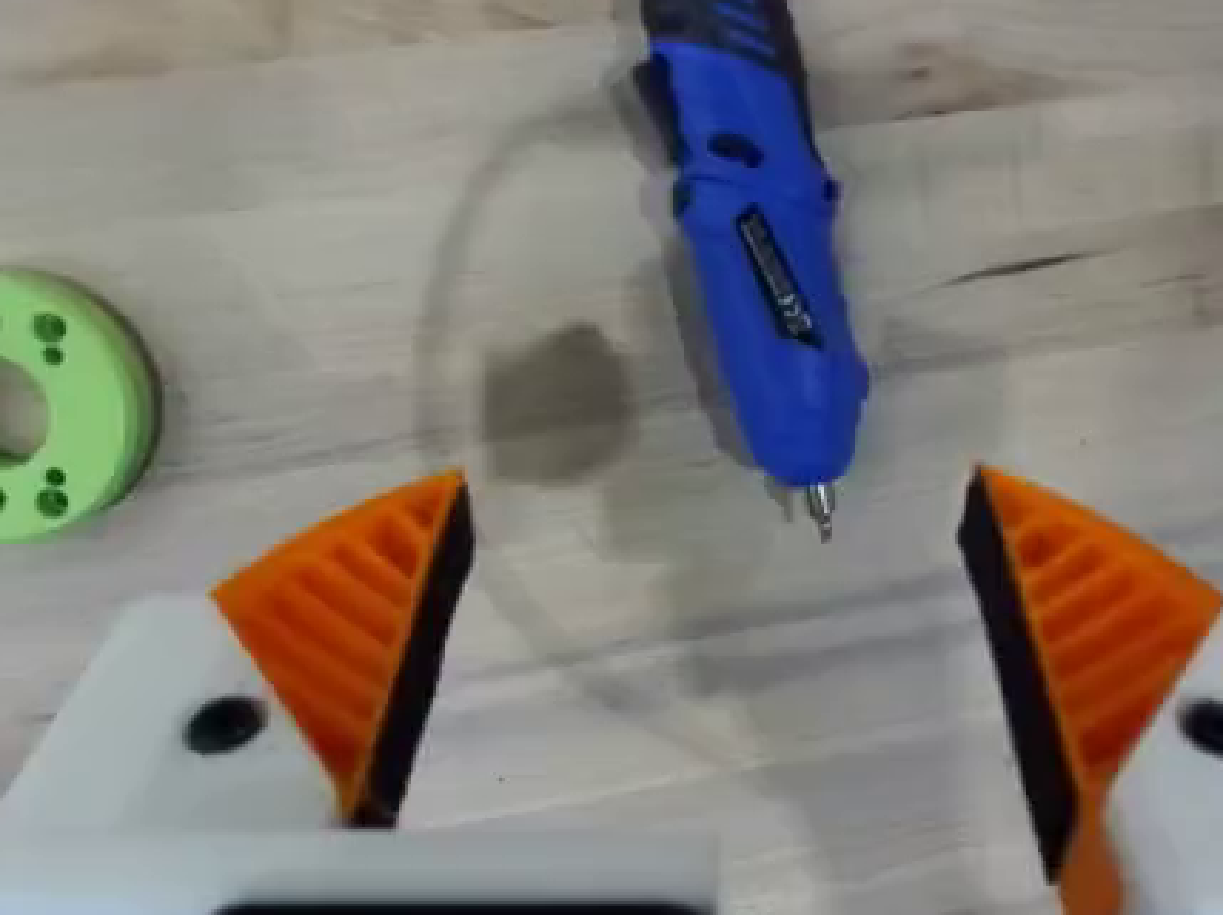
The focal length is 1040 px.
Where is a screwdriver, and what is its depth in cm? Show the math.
Pixel: (719, 78)
Endpoints: (693, 257), (833, 218)
Apparent size = sqrt((833 - 693)^2 + (257 - 218)^2) = 145 px
Physical size ≈ 4.7 cm
Depth = focal length * physical size / apparent size = 1040 * 4.7 / 145 = 33.7 cm
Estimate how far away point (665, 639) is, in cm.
39.2
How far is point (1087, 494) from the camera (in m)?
0.401
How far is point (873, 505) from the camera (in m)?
0.392
